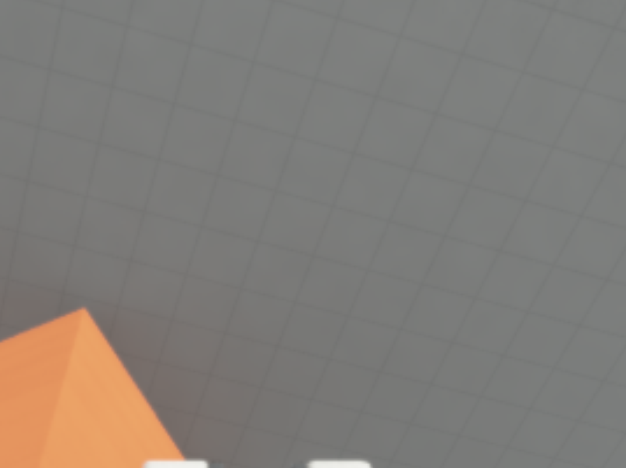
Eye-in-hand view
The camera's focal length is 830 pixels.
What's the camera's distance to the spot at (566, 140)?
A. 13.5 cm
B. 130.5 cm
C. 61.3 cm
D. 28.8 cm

A

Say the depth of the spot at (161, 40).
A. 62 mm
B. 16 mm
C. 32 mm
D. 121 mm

D

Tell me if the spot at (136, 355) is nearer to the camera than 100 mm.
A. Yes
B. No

B

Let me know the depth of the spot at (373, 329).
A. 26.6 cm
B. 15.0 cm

B

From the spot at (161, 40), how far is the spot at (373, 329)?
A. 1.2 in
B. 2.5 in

B

